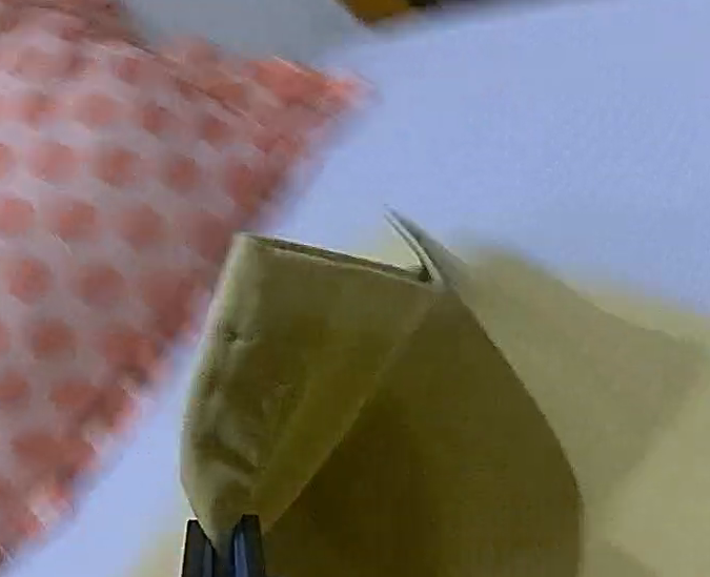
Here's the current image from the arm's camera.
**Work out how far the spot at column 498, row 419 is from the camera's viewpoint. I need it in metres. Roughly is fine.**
It's about 0.18 metres away.

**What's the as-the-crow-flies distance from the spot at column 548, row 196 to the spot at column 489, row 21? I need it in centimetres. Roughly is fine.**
Just about 19 centimetres.

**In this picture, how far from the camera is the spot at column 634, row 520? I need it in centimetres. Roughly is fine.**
The camera is 13 centimetres from the spot at column 634, row 520.

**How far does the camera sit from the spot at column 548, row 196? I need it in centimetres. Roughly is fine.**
I'd say 23 centimetres.

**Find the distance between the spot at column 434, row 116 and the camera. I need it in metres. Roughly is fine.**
Maybe 0.34 metres.

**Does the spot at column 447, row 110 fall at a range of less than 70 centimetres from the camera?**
Yep.

